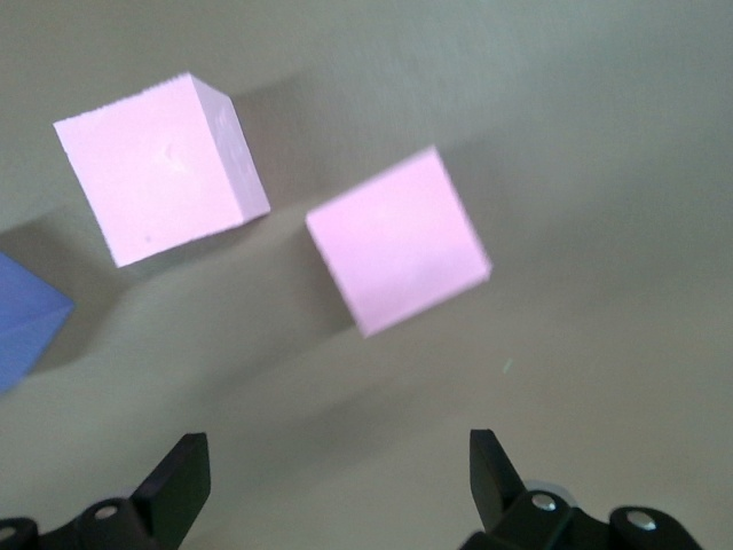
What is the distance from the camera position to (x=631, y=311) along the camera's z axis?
0.858 ft

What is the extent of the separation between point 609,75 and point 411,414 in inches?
8.66

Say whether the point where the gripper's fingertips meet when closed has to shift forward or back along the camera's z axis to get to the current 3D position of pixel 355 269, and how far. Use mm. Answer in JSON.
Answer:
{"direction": "forward", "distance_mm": 28}

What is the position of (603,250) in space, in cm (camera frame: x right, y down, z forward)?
(13.4, -1.5, 25.3)

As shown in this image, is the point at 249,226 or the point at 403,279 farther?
the point at 249,226

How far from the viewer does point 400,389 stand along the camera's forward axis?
268 mm

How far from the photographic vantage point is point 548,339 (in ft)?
0.86

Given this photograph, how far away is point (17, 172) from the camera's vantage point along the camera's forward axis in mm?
236

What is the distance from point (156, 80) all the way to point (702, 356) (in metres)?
0.35

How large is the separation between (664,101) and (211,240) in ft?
0.85

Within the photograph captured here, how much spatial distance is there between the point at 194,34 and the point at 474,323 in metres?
0.22

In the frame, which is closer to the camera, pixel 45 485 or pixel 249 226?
pixel 249 226

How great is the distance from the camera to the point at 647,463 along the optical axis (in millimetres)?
284

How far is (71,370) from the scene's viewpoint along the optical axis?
10.20 inches

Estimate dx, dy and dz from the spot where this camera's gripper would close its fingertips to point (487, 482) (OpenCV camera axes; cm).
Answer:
(4.5, -0.1, -3.8)

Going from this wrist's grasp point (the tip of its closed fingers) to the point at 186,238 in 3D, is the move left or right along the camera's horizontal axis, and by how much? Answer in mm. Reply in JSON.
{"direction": "left", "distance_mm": 68}

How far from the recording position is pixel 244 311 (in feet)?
0.83

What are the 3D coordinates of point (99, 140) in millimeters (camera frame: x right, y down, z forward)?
(-110, -56, 179)

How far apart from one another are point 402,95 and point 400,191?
0.08m

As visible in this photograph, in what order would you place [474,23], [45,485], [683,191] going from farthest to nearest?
[45,485] → [683,191] → [474,23]

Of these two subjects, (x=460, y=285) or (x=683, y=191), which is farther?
(x=683, y=191)

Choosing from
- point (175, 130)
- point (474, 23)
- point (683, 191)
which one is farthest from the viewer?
point (683, 191)

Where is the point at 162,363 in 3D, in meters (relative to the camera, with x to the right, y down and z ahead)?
(-0.122, 0.051, 0.260)

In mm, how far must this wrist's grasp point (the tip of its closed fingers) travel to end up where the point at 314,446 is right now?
122

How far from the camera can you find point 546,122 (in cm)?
23.7

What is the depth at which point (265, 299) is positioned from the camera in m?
0.25

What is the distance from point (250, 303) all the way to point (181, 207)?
8.2 cm
